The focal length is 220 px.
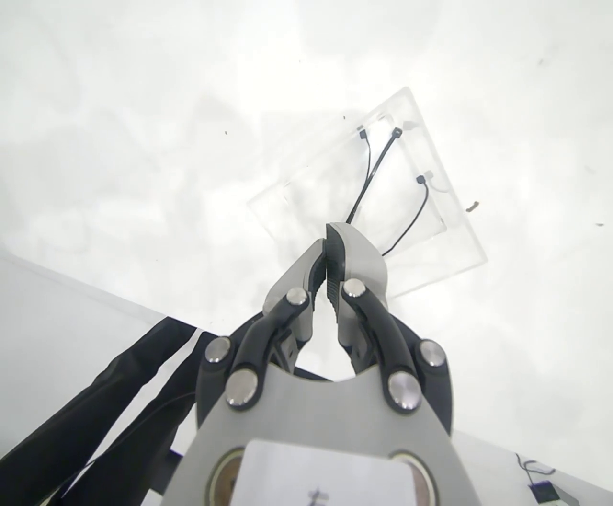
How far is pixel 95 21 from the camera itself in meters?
0.125

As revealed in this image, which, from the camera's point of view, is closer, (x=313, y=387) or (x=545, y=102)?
(x=313, y=387)

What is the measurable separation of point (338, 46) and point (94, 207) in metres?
0.221

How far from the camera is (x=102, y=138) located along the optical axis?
0.152 metres

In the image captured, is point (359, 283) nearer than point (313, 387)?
No

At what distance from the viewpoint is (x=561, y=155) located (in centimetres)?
12.1

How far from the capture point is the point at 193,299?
20.1cm

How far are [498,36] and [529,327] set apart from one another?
0.195 metres

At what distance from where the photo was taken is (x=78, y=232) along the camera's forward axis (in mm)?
187

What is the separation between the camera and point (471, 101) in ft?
0.382

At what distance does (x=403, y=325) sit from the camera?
0.081 meters

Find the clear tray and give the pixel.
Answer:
[296, 205]

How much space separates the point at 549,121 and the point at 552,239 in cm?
7.3

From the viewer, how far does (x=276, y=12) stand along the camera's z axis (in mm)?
113

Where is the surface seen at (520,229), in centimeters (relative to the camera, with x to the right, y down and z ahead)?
(12.8, -0.5, 13.9)

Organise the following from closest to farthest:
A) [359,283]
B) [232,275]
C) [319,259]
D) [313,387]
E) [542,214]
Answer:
[313,387] < [359,283] < [319,259] < [542,214] < [232,275]

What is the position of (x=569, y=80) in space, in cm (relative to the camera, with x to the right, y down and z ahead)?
(12.5, -8.0, 10.8)

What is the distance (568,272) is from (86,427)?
0.964 metres
